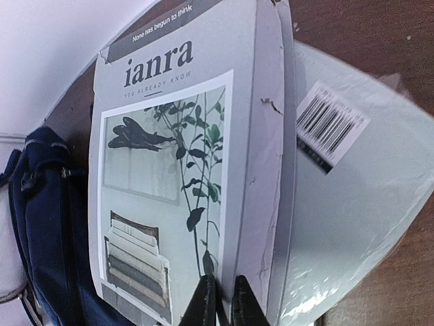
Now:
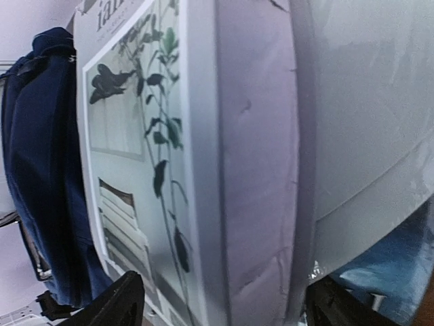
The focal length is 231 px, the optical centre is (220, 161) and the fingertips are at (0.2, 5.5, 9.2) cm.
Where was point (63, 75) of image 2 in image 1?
[60, 192]
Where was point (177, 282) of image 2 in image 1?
out of view
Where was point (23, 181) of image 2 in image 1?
[46, 288]
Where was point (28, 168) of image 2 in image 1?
[49, 278]
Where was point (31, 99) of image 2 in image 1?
[39, 219]
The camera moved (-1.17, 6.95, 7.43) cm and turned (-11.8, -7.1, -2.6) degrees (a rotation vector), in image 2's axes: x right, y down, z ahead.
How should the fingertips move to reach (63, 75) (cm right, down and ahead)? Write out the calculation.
Same point in image 1: (60, 192)
Lens distortion: too large to triangulate
Depth by eye ≈ 19.5 cm
Right of the camera ≈ -16.8 cm
Down from the camera ≈ -9.3 cm
From the fingertips = (right, down, depth) - fingertips = (-16.8, -9.3, 19.5) - (0.2, 5.5, 9.2) = (-17.0, -14.8, 10.3) cm
Is that point where the fingertips would close? no
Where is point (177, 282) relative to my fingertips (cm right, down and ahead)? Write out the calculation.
Same point in image 1: out of view, so can't triangulate
Depth by eye ≈ 8.1 cm
Right of the camera ≈ -1.7 cm
Down from the camera ≈ 4.7 cm
From the fingertips = (right, down, depth) - fingertips = (-1.7, 4.7, 8.1) - (0.2, 5.5, 9.2) = (-1.9, -0.8, -1.1) cm
Is that point where the fingertips would close? maybe
